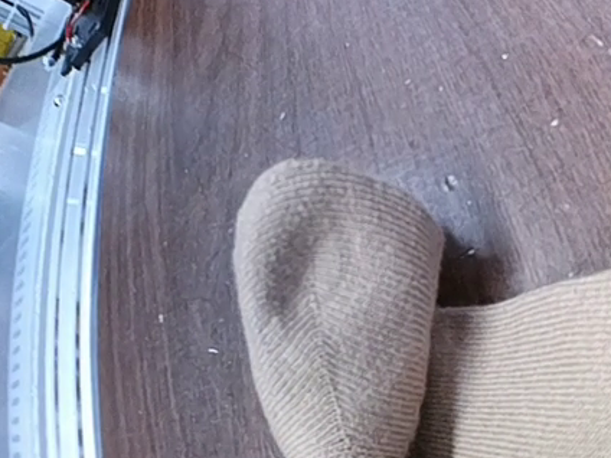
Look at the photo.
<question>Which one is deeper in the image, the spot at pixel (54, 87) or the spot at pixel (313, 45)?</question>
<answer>the spot at pixel (54, 87)</answer>
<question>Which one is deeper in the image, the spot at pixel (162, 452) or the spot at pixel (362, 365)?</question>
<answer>the spot at pixel (162, 452)</answer>
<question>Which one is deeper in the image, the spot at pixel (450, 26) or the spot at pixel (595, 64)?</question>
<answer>the spot at pixel (450, 26)</answer>
